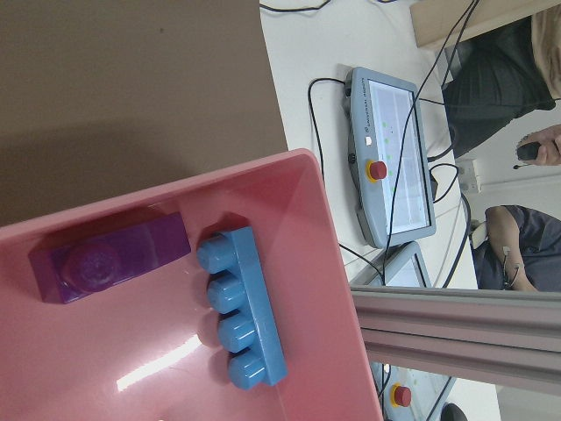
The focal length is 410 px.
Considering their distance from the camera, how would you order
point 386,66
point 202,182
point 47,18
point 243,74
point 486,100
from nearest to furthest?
point 202,182, point 47,18, point 243,74, point 386,66, point 486,100

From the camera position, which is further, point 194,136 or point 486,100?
point 486,100

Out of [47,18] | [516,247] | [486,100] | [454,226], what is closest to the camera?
[47,18]

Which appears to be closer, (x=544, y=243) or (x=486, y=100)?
(x=486, y=100)

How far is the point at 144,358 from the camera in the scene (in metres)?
0.28

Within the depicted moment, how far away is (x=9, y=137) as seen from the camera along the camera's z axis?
0.24m

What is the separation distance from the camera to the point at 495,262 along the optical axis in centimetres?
136.0

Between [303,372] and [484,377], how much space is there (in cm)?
13.7

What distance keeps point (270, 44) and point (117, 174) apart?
36.5 centimetres

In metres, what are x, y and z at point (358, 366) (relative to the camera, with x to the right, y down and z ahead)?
(0.058, 0.113, 0.302)

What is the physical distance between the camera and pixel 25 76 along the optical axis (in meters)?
0.25

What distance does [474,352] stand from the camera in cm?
29.3

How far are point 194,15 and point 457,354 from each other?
0.35 m

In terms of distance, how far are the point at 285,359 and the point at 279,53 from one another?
419 mm

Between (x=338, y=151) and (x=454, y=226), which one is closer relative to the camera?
(x=338, y=151)

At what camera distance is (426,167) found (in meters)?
0.80

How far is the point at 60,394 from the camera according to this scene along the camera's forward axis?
0.798 ft

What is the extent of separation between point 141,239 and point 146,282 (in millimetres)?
49

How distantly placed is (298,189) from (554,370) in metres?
0.21

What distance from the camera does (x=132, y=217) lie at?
0.28 meters

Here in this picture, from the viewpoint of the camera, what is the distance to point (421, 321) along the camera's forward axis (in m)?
0.32

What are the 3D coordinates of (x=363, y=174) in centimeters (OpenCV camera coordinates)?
(13.0, -6.0, 64.3)

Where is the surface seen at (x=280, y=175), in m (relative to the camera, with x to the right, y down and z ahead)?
(-0.001, -0.027, 0.298)
